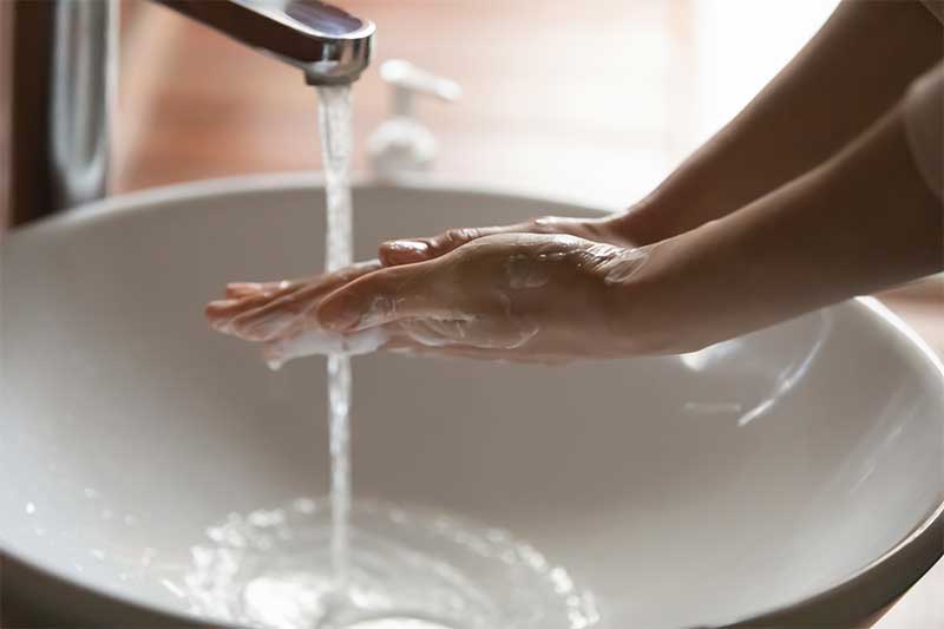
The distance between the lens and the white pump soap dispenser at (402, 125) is 134.9 cm.
